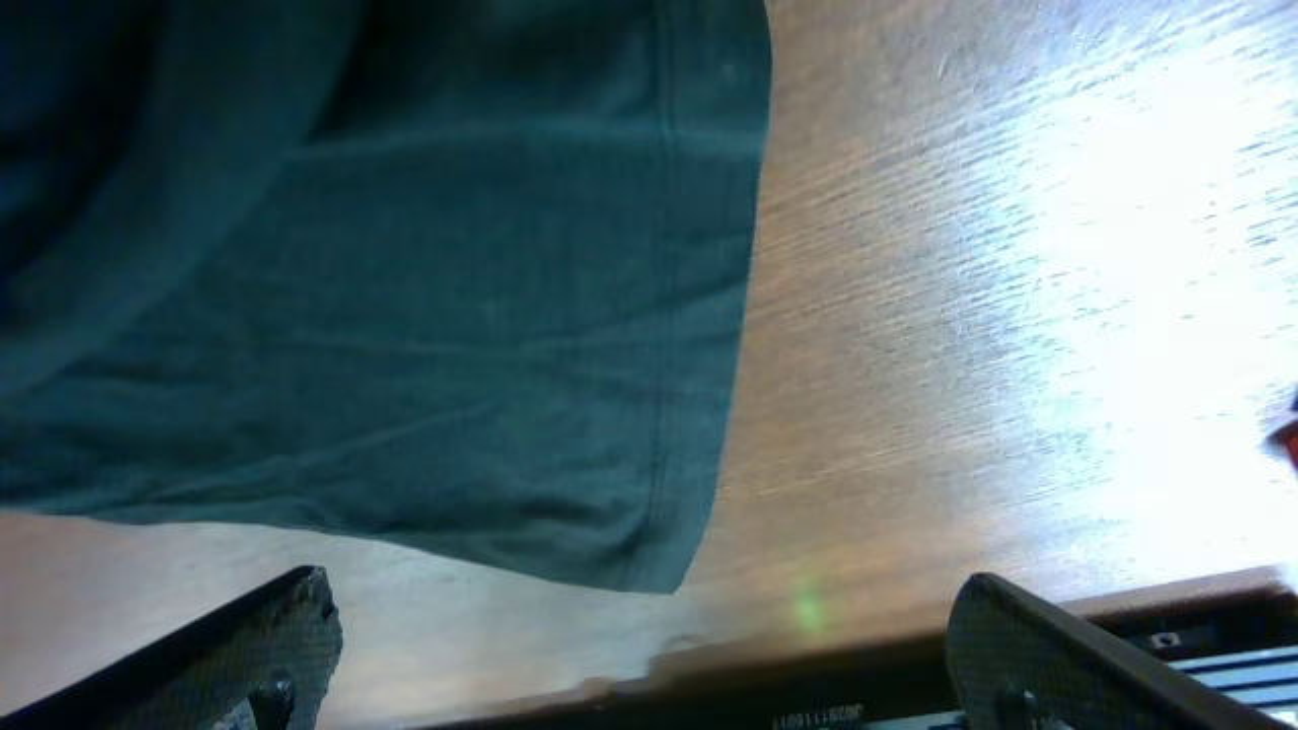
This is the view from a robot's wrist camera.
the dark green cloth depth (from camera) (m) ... 0.198
